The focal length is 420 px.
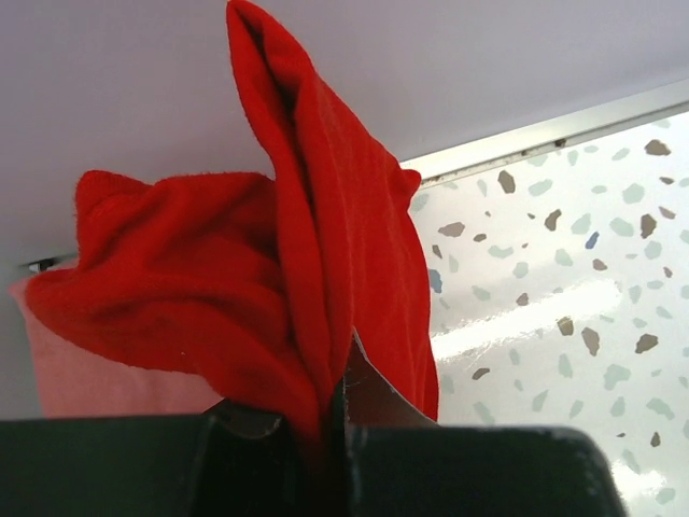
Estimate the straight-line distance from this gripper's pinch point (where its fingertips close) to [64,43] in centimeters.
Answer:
16.0

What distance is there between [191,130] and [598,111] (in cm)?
33.0

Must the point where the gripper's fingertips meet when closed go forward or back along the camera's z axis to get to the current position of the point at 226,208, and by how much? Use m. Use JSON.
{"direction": "back", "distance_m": 0.062}

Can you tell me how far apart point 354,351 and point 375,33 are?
17.6 centimetres

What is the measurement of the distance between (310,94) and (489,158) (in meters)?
0.29

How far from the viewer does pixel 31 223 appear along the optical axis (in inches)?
11.55

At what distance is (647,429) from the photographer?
29.6cm

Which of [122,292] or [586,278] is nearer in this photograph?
[122,292]

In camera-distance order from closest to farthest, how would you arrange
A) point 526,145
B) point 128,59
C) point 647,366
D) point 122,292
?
point 122,292
point 128,59
point 647,366
point 526,145

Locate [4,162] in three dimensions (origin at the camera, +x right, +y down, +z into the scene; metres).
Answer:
(-0.189, -0.054, 0.226)

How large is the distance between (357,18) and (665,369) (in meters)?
0.32

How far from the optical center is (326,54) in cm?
21.9

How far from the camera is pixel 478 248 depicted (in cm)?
33.2

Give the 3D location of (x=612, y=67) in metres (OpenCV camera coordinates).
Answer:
(0.198, -0.148, 0.315)

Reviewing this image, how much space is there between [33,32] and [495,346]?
0.32 m

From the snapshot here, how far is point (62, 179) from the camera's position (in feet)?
0.84

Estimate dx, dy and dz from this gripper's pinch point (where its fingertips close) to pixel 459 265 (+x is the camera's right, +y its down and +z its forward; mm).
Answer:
(93, -22, 182)

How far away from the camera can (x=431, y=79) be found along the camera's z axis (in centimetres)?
26.6

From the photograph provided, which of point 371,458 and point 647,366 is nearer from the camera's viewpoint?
point 371,458

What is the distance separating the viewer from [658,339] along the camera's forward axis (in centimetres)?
30.9

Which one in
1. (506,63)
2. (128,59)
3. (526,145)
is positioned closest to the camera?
(128,59)

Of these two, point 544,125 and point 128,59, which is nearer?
point 128,59

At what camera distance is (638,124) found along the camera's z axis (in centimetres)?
35.0

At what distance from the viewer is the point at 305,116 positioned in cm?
9.1

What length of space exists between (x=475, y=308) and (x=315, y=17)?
0.23 m

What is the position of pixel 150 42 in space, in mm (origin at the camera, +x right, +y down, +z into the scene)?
(-88, -96, 182)

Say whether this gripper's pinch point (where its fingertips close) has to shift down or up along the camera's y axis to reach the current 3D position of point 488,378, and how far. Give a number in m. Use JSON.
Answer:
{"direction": "down", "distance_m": 0.062}
